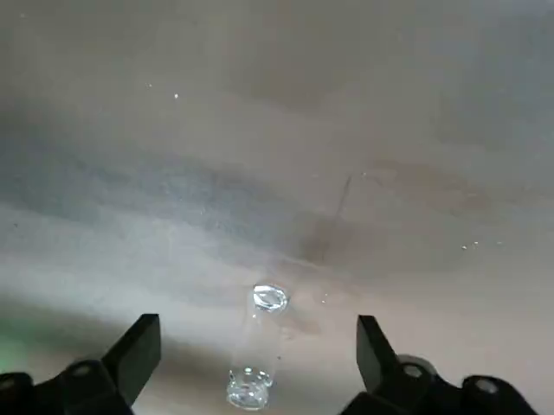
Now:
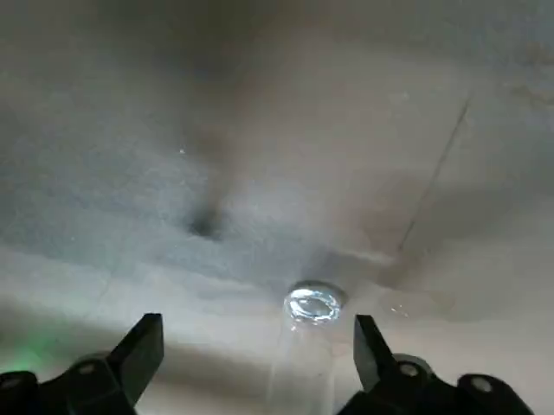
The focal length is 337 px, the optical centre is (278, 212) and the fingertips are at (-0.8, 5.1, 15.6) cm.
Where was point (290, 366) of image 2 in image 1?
[252, 349]
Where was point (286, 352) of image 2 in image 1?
[248, 336]
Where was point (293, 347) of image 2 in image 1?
[253, 332]
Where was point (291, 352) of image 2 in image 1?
[251, 336]
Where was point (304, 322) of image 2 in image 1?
[262, 310]
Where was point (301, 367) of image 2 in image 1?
[260, 351]
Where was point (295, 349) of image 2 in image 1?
[255, 334]
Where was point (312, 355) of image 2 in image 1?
[267, 339]
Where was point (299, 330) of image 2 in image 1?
[258, 317]
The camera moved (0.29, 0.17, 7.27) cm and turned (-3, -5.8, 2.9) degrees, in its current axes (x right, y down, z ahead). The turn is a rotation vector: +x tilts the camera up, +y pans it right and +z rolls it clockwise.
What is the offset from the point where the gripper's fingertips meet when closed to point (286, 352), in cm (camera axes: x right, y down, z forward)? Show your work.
Match in image 1: (248, 336)
Lens distortion: small
Corrected for the turn = (248, 336) rotated by (3, 5.8, -2.9) degrees = (288, 316)
Shift in y = 316 - 352 = -36 px
Pixels from centre = 316 - 212 = 104 px
Depth = (focal length * move down - pixels from centre * move ahead) / shift = (337 * 0.17 - 104 * 7.27) / (-36) = (57.29 - 756.08) / (-36) = -698.79 / (-36) = 19.4 cm
Right of the camera = (x - centre x) * depth / focal length = (286 - 278) * 19.4 / 337 = 0.5 cm
Down from the camera = (y - centre y) * depth / focal length = (352 - 212) * 19.4 / 337 = 8.1 cm
Offset = (right, down, depth) - fingertips = (0.5, 8.1, 19.4) - (-0.8, 5.1, 15.6) = (1.3, 3.0, 3.8) cm
Is that point where the fingertips would close? no
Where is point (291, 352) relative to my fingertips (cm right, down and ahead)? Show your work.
Match in image 1: (251, 336)
Lens distortion: small
Corrected for the turn = (251, 336) rotated by (3, 5.8, -2.9) degrees = (291, 316)
Shift in y = 316 - 352 = -36 px
Pixels from centre = 316 - 212 = 104 px
Depth = (focal length * move down - pixels from centre * move ahead) / shift = (337 * 0.17 - 104 * 7.27) / (-36) = (57.29 - 756.08) / (-36) = -698.79 / (-36) = 19.4 cm
Right of the camera = (x - centre x) * depth / focal length = (291 - 278) * 19.4 / 337 = 0.7 cm
Down from the camera = (y - centre y) * depth / focal length = (352 - 212) * 19.4 / 337 = 8.1 cm
Offset = (right, down, depth) - fingertips = (0.7, 8.1, 19.4) - (-0.8, 5.1, 15.6) = (1.5, 3.0, 3.8) cm
Is that point where the fingertips would close? no
